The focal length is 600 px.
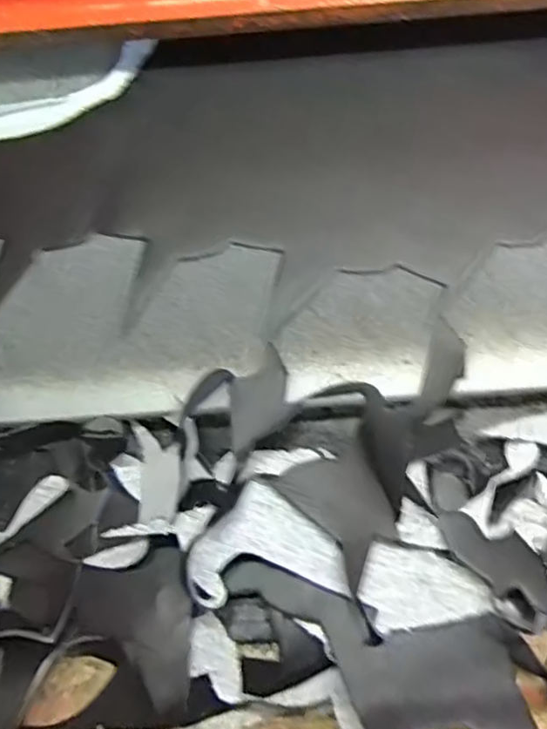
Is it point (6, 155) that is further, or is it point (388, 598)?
point (6, 155)

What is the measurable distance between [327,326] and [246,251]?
9.0cm

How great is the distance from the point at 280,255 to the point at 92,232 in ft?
0.519

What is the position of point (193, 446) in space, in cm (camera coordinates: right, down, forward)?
(-5.6, 5.1, 45.7)

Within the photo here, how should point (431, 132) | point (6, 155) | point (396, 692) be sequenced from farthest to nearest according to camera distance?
point (6, 155), point (431, 132), point (396, 692)

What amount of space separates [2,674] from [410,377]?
0.319 m

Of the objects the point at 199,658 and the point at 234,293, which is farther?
the point at 234,293

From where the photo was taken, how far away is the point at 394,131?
457 mm

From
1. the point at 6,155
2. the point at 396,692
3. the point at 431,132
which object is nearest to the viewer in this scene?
the point at 396,692

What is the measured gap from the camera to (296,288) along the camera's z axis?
0.470 m

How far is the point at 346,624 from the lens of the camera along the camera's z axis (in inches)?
17.07

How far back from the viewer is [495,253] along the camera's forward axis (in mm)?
459

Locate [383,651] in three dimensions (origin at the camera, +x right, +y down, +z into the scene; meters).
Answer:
(0.071, 0.169, 0.425)

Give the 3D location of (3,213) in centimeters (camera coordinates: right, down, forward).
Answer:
(-22.7, -13.2, 50.2)

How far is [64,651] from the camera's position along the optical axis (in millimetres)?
435

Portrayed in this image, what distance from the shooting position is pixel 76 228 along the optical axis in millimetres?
499

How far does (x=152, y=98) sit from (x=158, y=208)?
0.359 ft

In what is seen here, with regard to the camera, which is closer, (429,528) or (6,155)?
(429,528)

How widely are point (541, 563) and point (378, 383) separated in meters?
0.152

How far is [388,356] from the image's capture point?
0.450 m

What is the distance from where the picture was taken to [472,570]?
42.5cm

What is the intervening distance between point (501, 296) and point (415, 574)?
0.203 meters

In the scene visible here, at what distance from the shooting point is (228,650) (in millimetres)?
436
